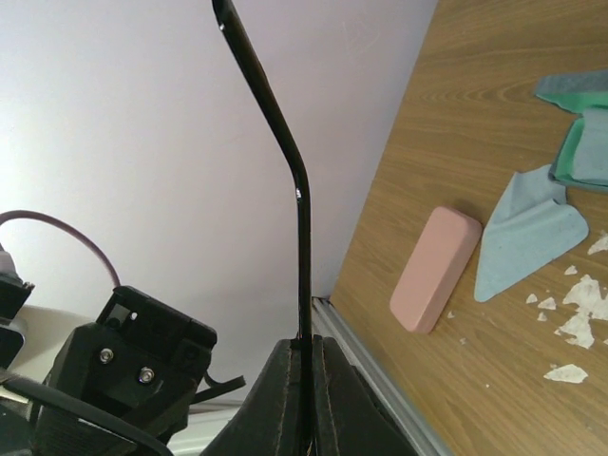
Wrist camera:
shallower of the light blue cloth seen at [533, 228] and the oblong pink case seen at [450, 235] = The light blue cloth
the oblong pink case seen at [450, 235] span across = 3 in
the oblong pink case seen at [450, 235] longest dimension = 6 in
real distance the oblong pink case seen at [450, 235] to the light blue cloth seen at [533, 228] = 4 in
